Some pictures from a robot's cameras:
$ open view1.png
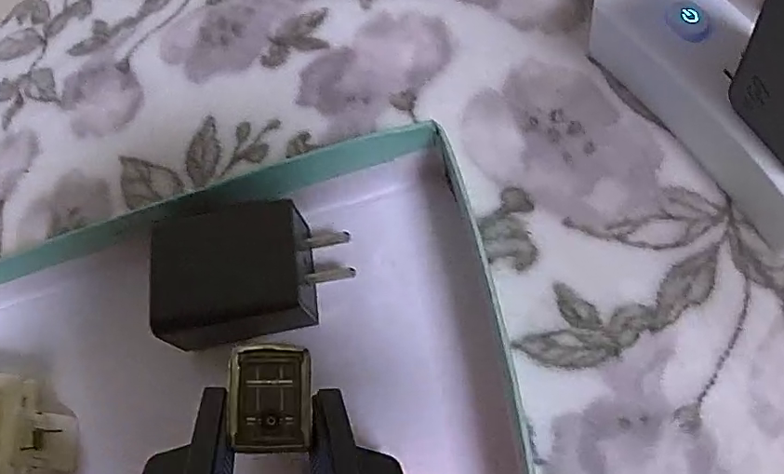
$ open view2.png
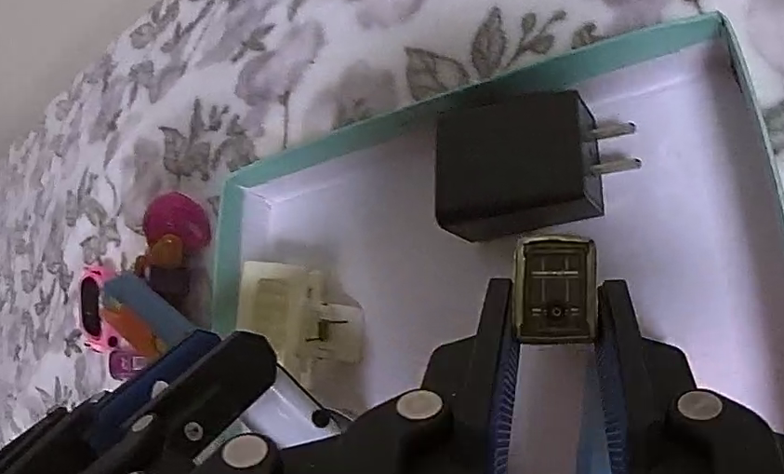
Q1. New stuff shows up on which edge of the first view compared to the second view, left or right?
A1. right

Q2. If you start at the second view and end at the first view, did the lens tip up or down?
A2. up

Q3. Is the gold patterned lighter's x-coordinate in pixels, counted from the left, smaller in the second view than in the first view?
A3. no

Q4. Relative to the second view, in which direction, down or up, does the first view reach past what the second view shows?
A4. up

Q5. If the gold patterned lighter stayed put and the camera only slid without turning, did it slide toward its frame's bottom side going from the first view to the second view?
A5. yes

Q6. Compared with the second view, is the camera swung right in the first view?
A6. yes

